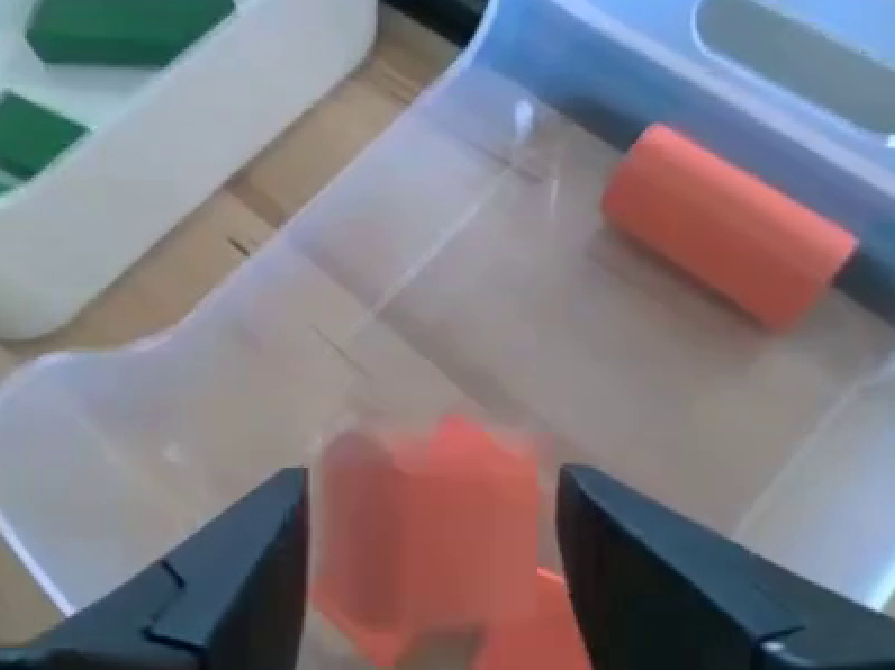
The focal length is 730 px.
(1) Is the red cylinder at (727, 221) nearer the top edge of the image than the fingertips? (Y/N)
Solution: Y
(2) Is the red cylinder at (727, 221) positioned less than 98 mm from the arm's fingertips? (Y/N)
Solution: N
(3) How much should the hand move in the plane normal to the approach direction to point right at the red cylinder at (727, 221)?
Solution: 84 mm to the right, then 25 mm up
